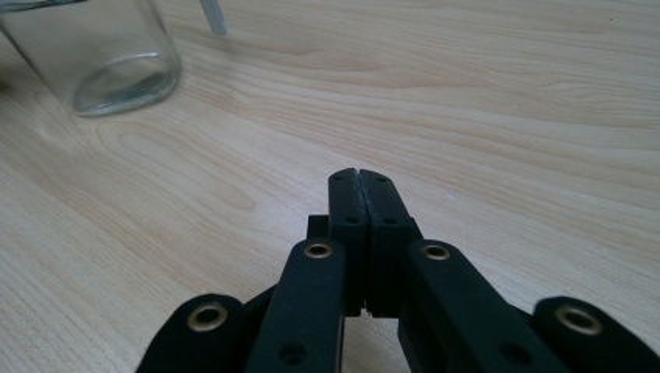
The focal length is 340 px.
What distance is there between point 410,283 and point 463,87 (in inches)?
6.63

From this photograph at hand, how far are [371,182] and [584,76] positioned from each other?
18.4 cm

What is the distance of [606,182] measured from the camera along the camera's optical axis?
151mm

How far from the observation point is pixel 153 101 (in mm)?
220

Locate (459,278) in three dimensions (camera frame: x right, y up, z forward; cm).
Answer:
(2.5, -1.7, 6.3)

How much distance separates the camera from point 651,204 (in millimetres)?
143

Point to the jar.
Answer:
(109, 62)

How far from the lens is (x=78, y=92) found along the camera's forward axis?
0.757ft

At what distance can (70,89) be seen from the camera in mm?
226

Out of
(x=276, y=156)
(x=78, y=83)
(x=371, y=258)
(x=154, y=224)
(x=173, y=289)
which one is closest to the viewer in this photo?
(x=371, y=258)

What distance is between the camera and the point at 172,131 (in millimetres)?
199

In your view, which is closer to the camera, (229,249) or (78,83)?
(229,249)

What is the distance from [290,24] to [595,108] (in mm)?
219

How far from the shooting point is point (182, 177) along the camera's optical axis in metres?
0.17

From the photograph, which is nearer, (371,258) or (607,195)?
(371,258)

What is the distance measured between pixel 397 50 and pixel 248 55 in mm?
108

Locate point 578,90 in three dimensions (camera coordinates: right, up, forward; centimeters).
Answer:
(14.4, 5.5, 19.4)

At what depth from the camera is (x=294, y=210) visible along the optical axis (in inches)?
6.13
